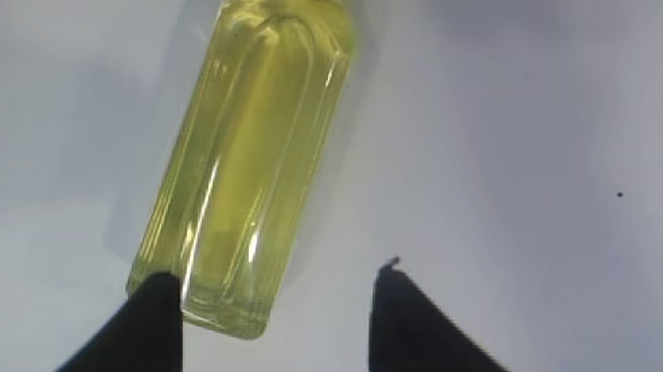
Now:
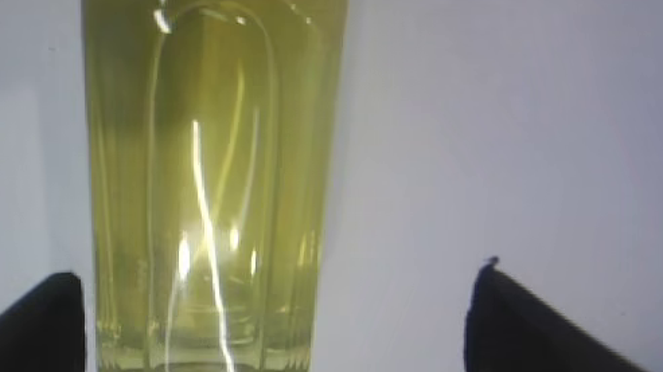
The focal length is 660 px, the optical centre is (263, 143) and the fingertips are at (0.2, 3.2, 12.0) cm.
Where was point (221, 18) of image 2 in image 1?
[291, 30]
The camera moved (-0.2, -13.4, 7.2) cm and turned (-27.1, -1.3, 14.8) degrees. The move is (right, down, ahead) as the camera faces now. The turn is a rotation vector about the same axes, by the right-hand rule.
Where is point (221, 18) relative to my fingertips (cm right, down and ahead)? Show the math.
Match in image 1: (291, 30)
Lens distortion: small
Without the rotation = (291, 30) rotated by (27.1, 1.3, -14.8) degrees = (230, -354)
Parallax in y = -354 - 18 = -372 px
Pixels from centre = -354 - 143 = -497 px
Depth = (focal length * move down - pixels from centre * move ahead) / parallax = (660 * (-13.4) - (-497) * 7.2) / (-372) = (-8844 - (-3578.4)) / (-372) = -5265.6 / (-372) = 14.2 cm
Right of the camera = (x - centre x) * depth / focal length = (221 - 263) * 14.2 / 660 = -0.9 cm
Down from the camera = (y - centre y) * depth / focal length = (18 - 143) * 14.2 / 660 = -2.7 cm
Offset = (right, down, depth) - fingertips = (-0.9, -2.7, 14.2) - (0.2, 3.2, 12.0) = (-1.1, -5.9, 2.2) cm
Between the fingers? no
